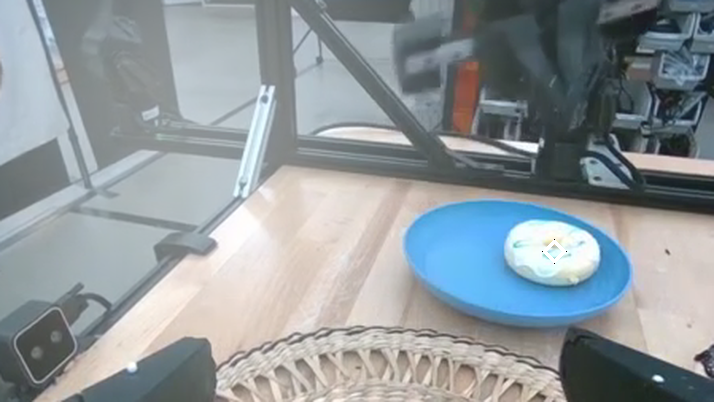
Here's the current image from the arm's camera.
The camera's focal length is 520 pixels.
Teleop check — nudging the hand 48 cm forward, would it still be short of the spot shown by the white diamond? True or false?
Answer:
False
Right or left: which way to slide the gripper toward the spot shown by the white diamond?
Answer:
right
